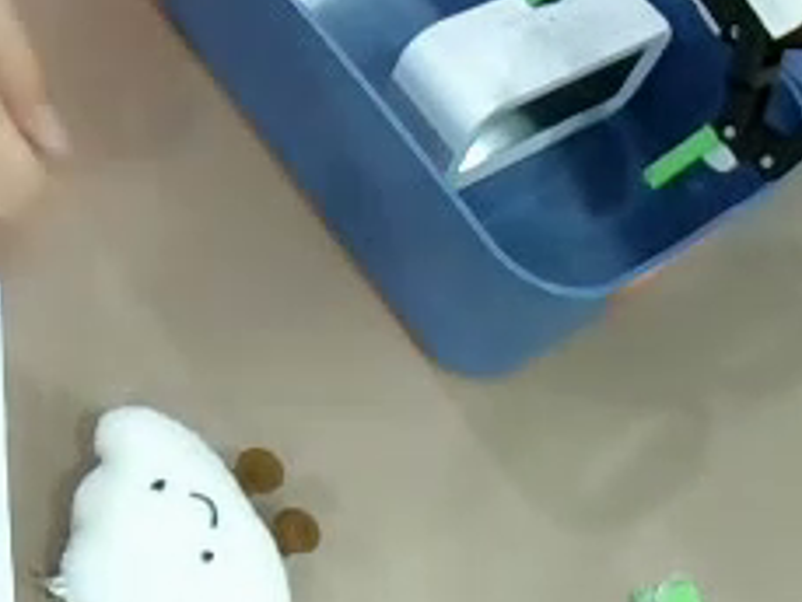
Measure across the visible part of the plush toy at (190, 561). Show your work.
Real span: about 8.1 cm
Edge pixels: (73, 524), (290, 593)
Span in the image = sqrt((290 - 73)^2 + (593 - 524)^2) = 228 px
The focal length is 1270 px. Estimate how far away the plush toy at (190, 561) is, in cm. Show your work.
Depth = focal length * real span / span in the image = 1270 * 8.1 / 228 = 45.1 cm
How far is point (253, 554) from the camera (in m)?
0.446
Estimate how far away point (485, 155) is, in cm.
56.2
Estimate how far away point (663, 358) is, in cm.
57.8
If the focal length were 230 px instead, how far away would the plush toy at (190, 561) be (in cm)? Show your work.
Depth = focal length * real span / span in the image = 230 * 8.1 / 228 = 8.2 cm
